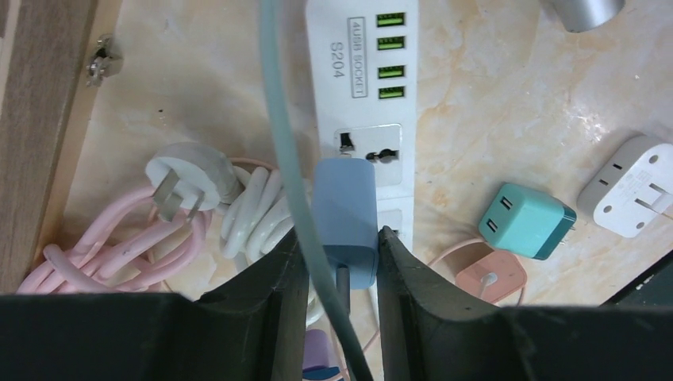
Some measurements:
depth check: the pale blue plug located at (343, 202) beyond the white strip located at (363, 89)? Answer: no
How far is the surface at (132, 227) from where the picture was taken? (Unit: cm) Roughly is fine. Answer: The camera is 21 centimeters from the surface at (132, 227).
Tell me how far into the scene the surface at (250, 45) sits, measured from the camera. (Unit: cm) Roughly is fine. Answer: I'd estimate 17 centimeters.
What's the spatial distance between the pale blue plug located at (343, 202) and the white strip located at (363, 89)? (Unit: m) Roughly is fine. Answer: Roughly 0.06 meters.
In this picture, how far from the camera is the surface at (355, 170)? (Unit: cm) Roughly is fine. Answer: It's roughly 14 centimeters from the lens.
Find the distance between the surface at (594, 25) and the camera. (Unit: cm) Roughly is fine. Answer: Approximately 16 centimeters.
